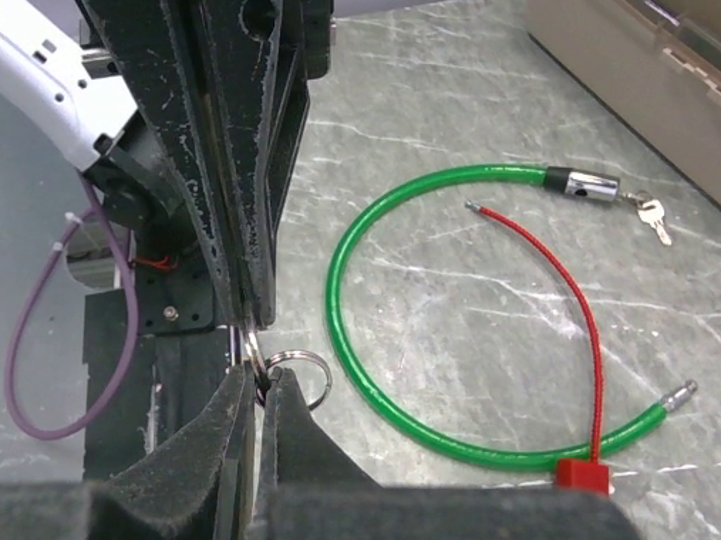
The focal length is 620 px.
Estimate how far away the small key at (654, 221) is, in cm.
53.0
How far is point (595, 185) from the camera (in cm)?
51.3
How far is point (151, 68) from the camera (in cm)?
13.9
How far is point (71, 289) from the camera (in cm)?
55.1
